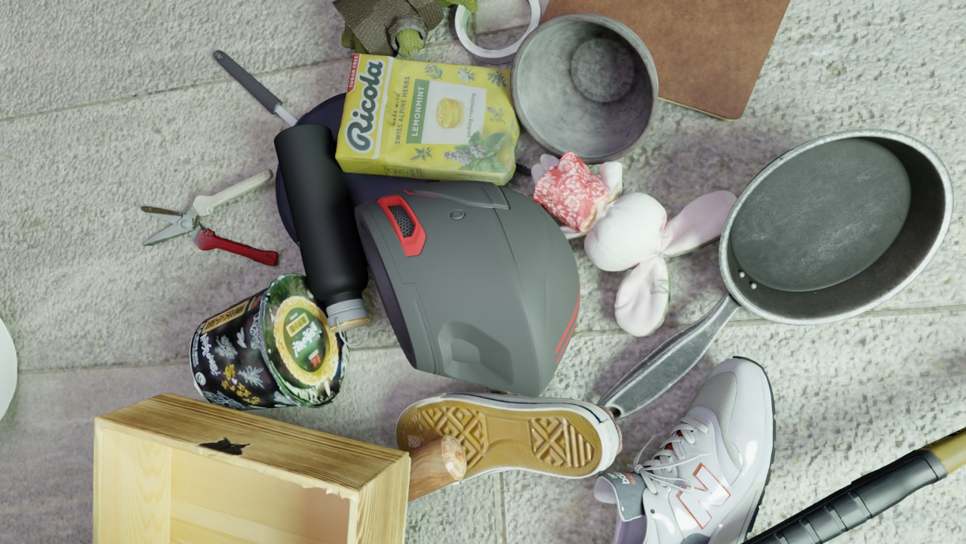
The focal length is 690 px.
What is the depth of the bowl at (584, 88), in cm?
67.0
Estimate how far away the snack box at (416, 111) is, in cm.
70.8
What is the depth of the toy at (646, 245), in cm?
65.7
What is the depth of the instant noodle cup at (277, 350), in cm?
70.9
